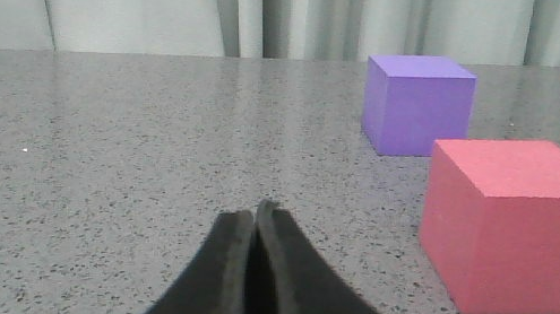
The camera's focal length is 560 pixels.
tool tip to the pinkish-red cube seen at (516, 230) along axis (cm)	10.0
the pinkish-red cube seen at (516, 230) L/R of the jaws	right
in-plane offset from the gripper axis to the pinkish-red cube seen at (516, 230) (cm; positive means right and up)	[11.0, -5.1]
